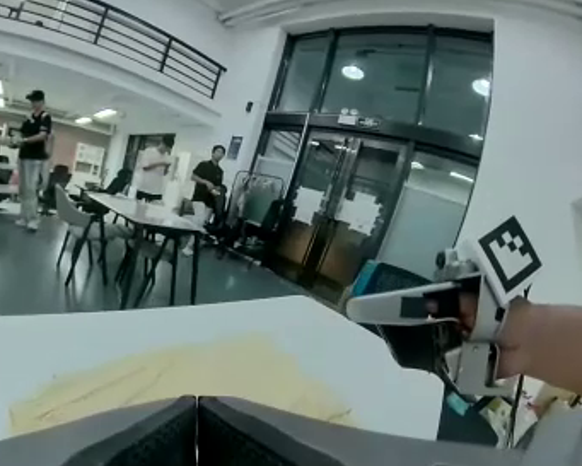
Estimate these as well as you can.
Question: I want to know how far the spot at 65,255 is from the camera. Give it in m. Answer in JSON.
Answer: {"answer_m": 2.00}

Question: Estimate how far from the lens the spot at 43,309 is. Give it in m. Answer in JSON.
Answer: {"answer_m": 1.12}

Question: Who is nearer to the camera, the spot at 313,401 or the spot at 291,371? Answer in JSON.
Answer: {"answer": "spot at 313,401"}

